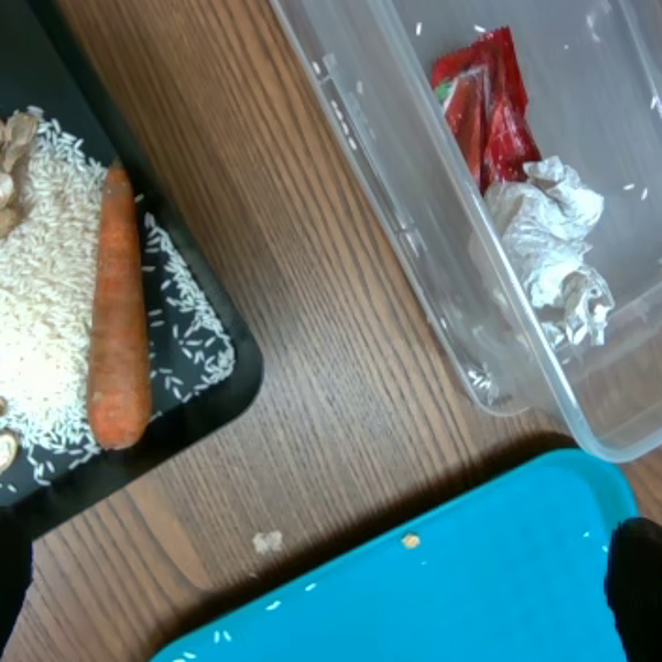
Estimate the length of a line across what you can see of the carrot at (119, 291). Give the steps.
Physical size: about 12.5 cm
Opposite edges: (119, 165), (119, 447)
Apparent size = 447 - 165 = 282 px
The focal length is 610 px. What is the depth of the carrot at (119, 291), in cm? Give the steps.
Distance from the camera = focal length * physical size / apparent size = 610 * 12.5 / 282 = 27.0 cm
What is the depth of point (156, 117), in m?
0.284
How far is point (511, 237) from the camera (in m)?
0.257
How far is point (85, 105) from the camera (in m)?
0.271
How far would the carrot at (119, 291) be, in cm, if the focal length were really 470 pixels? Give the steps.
Distance from the camera = focal length * physical size / apparent size = 470 * 12.5 / 282 = 20.8 cm
